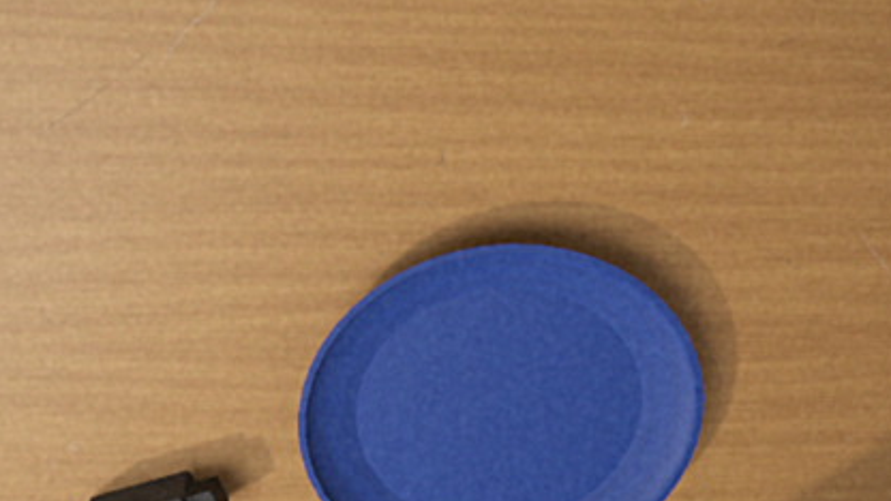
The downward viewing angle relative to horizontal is 63°.
